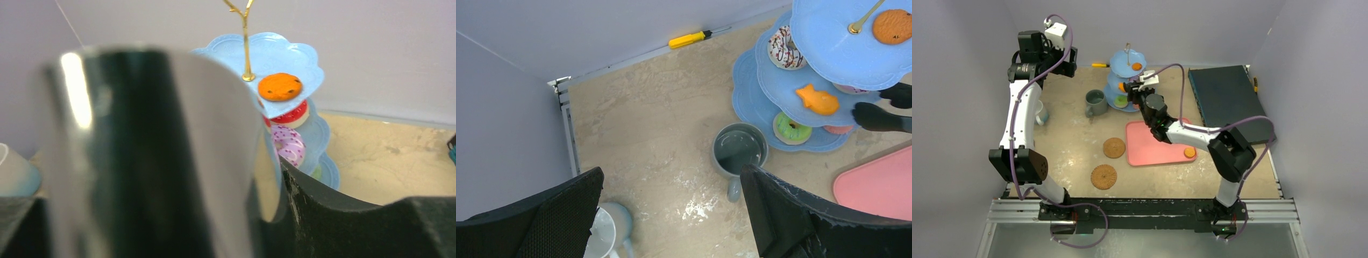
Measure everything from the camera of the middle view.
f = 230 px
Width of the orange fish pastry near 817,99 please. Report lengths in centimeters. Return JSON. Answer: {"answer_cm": 3.4}
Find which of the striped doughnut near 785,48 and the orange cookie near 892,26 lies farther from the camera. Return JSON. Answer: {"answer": "striped doughnut"}
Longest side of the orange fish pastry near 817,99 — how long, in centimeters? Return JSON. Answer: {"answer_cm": 6.4}
